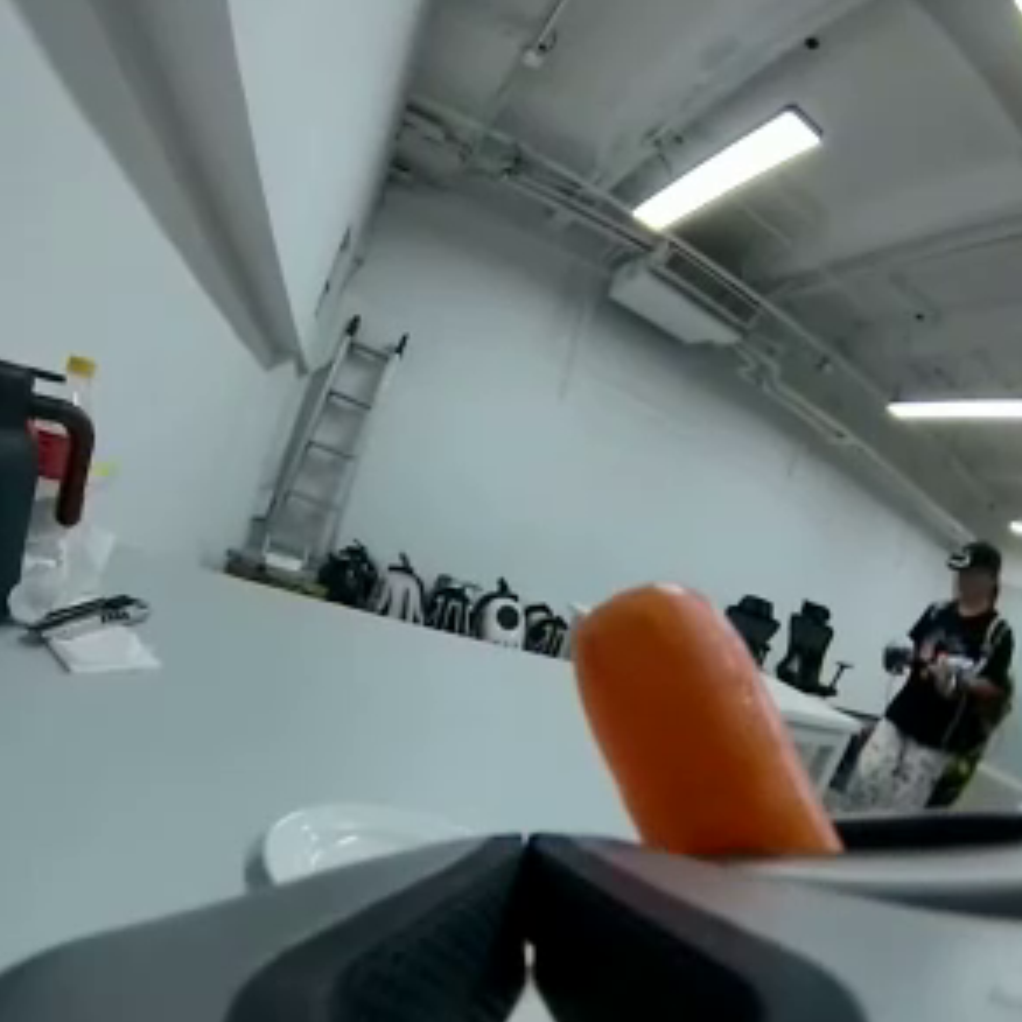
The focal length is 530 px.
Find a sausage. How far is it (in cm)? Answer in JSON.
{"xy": [698, 719], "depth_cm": 11.2}
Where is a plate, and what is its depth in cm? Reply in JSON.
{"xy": [376, 838], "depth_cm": 30.3}
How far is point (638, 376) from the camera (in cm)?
385.8
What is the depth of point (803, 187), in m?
2.381
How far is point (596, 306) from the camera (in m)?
3.675
